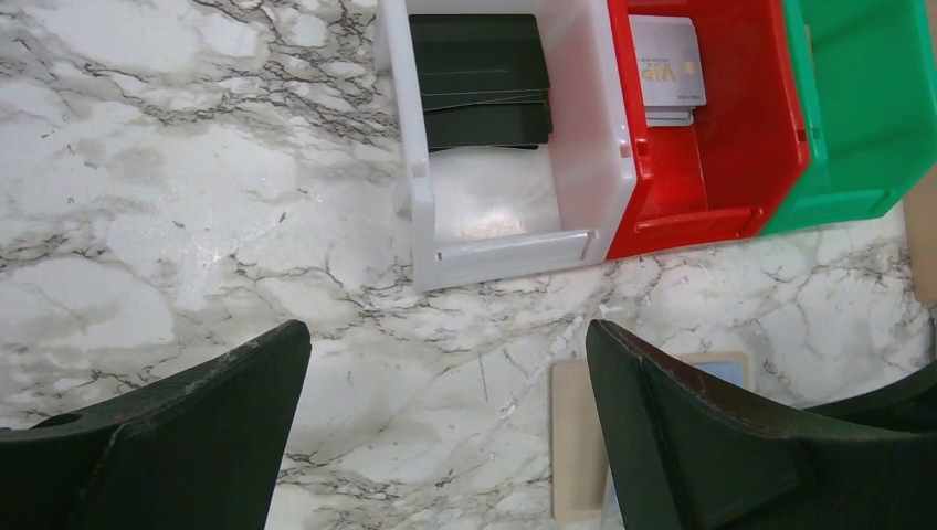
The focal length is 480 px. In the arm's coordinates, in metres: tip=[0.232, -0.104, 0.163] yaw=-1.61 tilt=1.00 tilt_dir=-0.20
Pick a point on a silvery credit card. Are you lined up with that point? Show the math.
Silvery credit card: pixel (665, 33)
Going straight down, the gripper lands at: (398, 326)
Gap right in the picture ≈ 0.180 m
Gap up in the picture ≈ 0.203 m
Picture right, in the arm's axes = (cos(yaw), sin(yaw)) = (cos(-1.61), sin(-1.61)) = (-0.039, -0.999)
Picture up, in the arm's axes = (-sin(yaw), cos(yaw)) = (0.999, -0.039)
Move = gap right · picture right + gap up · picture up = 0.180 · (-0.039, -0.999) + 0.203 · (0.999, -0.039) = (0.196, -0.188) m
Goal = tip + move = (0.232, -0.104) + (0.196, -0.188) = (0.428, -0.292) m
Length of the move = √(0.196² + (-0.188)²) = 0.272 m
Lined up (within 0.02 m)? 0.272 ≥ 0.02, so no
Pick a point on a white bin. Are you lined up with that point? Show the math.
White bin: pixel (515, 212)
Going straight down, the gripper lands at: (398, 326)
Gap right in the picture ≈ 0.074 m
Gap up in the picture ≈ 0.074 m
Picture right, in the arm's axes = (cos(yaw), sin(yaw)) = (cos(-1.61), sin(-1.61)) = (-0.039, -0.999)
Picture up, in the arm's axes = (-sin(yaw), cos(yaw)) = (0.999, -0.039)
Move = gap right · picture right + gap up · picture up = 0.074 · (-0.039, -0.999) + 0.074 · (0.999, -0.039) = (0.071, -0.077) m
Goal = tip + move = (0.232, -0.104) + (0.071, -0.077) = (0.303, -0.181) m
Length of the move = √(0.071² + (-0.077)²) = 0.105 m
Lined up (within 0.02 m)? 0.105 ≥ 0.02, so no
